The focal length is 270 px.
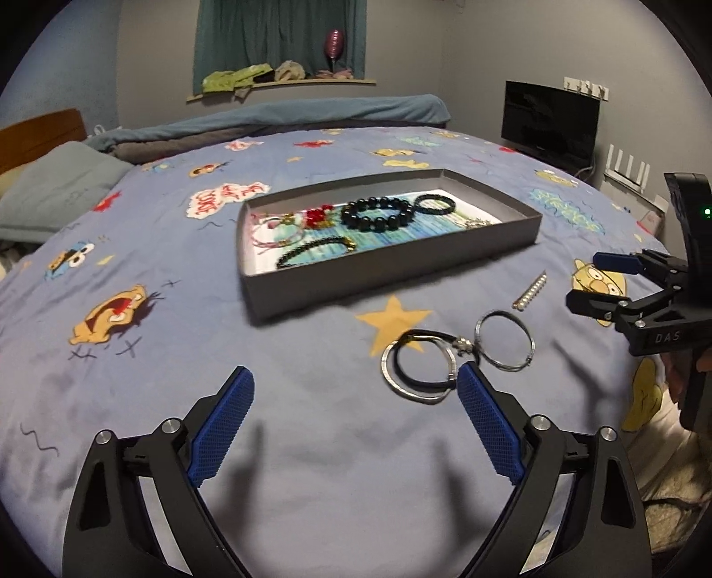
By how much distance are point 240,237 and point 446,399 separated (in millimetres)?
218

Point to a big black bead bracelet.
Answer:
(378, 214)

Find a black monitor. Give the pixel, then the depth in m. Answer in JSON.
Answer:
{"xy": [550, 122], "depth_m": 1.067}

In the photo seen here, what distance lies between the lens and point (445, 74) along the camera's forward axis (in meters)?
1.86

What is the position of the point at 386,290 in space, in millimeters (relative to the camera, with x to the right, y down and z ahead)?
(23, -3, 207)

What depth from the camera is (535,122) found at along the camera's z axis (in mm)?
1165

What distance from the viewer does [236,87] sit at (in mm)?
1560

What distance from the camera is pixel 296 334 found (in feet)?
0.58

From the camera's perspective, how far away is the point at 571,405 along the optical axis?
0.439ft

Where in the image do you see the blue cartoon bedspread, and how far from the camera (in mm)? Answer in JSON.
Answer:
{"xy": [311, 444], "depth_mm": 126}

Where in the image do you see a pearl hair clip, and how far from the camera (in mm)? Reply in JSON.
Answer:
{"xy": [530, 291], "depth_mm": 202}

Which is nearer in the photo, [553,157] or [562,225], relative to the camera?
[562,225]

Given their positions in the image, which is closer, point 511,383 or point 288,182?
point 511,383

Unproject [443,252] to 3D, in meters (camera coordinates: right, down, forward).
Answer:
(0.070, -0.033, 0.210)

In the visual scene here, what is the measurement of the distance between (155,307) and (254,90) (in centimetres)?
232.3

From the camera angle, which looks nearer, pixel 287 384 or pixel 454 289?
pixel 287 384

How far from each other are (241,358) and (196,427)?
0.10 meters

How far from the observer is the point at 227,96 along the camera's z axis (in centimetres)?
160.7

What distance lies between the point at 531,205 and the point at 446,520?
0.45 metres

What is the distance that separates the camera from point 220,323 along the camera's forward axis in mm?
182

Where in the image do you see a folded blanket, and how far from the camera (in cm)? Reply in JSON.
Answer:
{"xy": [311, 111], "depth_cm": 103.8}

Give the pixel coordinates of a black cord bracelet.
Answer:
[420,367]

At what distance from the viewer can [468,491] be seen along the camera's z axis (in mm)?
107
